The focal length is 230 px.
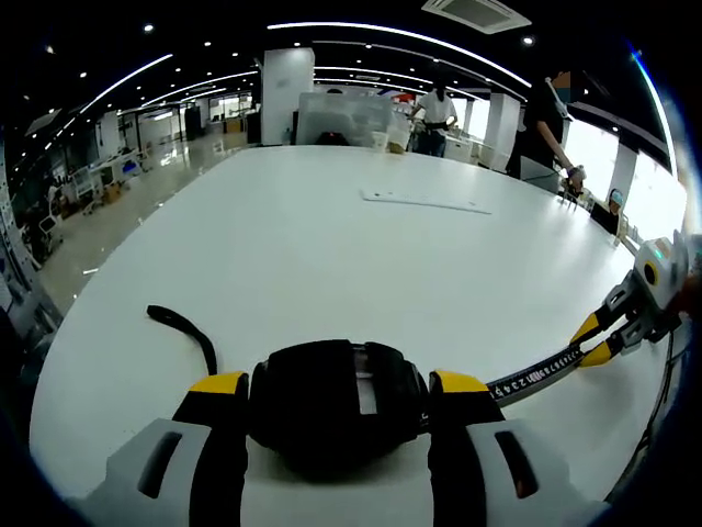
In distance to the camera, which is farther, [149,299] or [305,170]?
[305,170]

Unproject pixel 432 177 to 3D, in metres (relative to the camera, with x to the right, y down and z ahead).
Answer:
(0.273, -0.286, 0.656)

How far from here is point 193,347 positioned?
166 mm

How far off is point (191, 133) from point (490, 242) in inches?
249.29

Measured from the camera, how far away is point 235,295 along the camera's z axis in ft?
0.744

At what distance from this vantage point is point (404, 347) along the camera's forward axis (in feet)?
0.631

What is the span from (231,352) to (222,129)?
20.350 ft

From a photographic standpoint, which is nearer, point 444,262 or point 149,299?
point 149,299

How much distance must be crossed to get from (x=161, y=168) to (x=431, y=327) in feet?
15.653

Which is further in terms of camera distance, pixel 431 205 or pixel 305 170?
pixel 305 170

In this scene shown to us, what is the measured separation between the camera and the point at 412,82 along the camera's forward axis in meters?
4.738

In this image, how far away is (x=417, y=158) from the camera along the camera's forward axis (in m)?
0.884

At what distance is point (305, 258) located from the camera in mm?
283

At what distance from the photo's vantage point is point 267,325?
20.1 centimetres

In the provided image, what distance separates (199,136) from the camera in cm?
416.0

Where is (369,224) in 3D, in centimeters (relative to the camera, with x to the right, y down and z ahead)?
(3.6, -6.9, 36.1)

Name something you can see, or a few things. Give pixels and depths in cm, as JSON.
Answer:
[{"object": "case", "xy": [335, 403], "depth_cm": 7.2}]

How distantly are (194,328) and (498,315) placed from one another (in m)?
0.316
